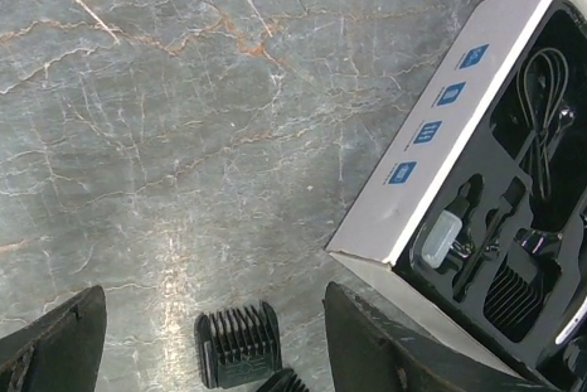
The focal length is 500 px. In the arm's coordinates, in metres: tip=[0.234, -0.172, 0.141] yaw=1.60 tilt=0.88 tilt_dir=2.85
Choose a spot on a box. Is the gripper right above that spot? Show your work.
Box: at (478, 72)
Going straight down, the gripper lands at: (133, 258)
Gap right in the image ≈ 0.193 m
Gap up in the image ≈ 0.104 m
Image right, in the arm's axes = (cos(yaw), sin(yaw)) = (cos(1.60), sin(1.60)) = (-0.029, 1.000)
Image up, in the arm's axes = (-sin(yaw), cos(yaw)) = (-1.000, -0.029)
Move = gap right × image right + gap up × image up = 0.193 × (-0.029, 1.000) + 0.104 × (-1.000, -0.029) = (-0.110, 0.190) m
Target = tip + move = (0.234, -0.172) + (-0.110, 0.190) = (0.124, 0.018) m
Distance to move = √((-0.110)² + 0.190²) = 0.220 m
Lined up (within 0.02 m)? 0.220 ≥ 0.02, so no
